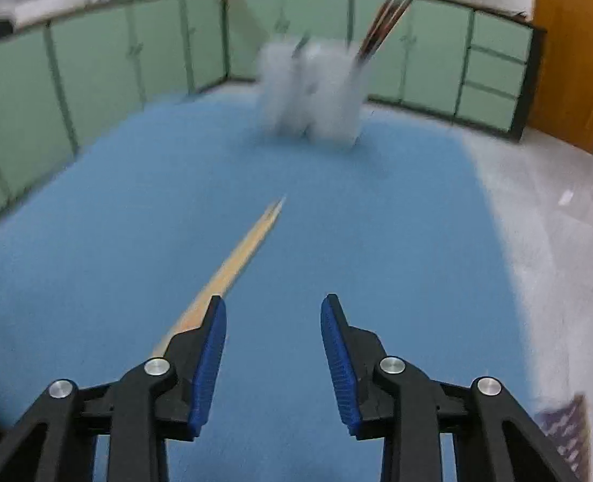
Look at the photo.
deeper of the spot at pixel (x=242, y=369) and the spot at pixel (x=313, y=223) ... The spot at pixel (x=313, y=223)
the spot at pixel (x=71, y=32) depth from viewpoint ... 101.2 cm
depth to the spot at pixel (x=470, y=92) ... 165.3 cm
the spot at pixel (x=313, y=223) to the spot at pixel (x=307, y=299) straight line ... 8.9 cm
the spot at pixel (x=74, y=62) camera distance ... 110.9 cm
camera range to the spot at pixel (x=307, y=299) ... 24.7 cm
